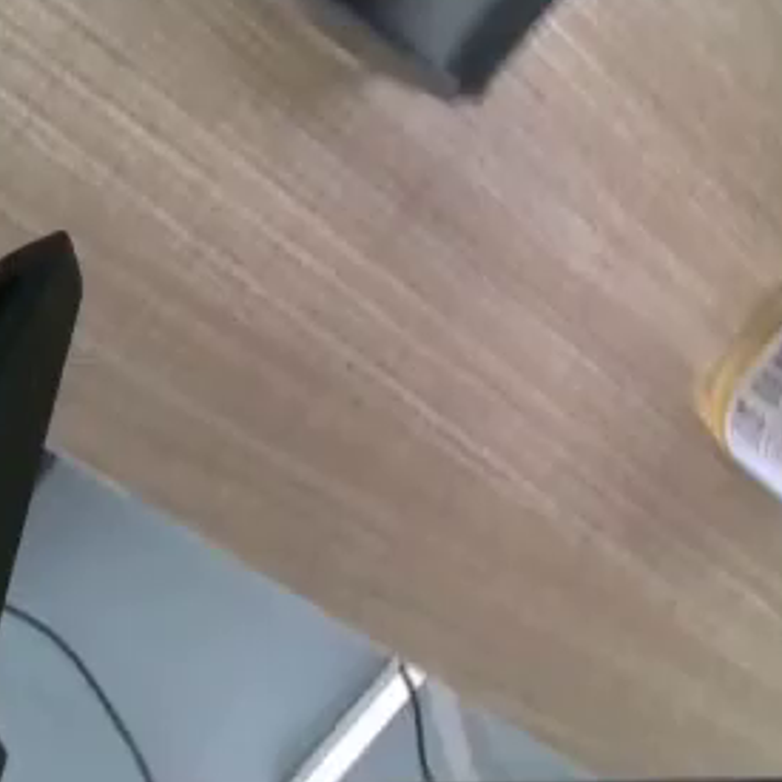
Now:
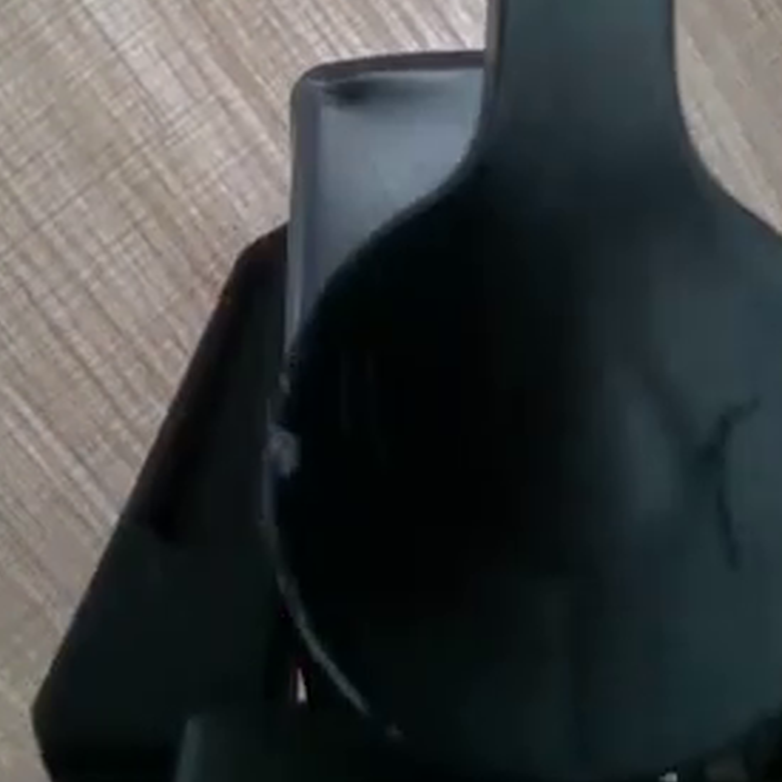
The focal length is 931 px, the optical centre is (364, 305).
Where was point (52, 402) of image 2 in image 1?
out of view
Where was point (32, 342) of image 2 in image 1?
out of view
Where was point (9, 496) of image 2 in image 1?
out of view
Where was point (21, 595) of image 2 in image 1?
out of view
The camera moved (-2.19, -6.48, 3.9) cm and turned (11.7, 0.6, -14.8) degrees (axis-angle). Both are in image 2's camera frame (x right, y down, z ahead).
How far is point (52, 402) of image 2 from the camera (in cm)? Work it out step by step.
Match in image 1: out of view, so can't triangulate
Estimated depth: about 17.1 cm
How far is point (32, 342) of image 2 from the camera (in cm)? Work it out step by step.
Match in image 1: out of view, so can't triangulate
Estimated depth: about 17.0 cm
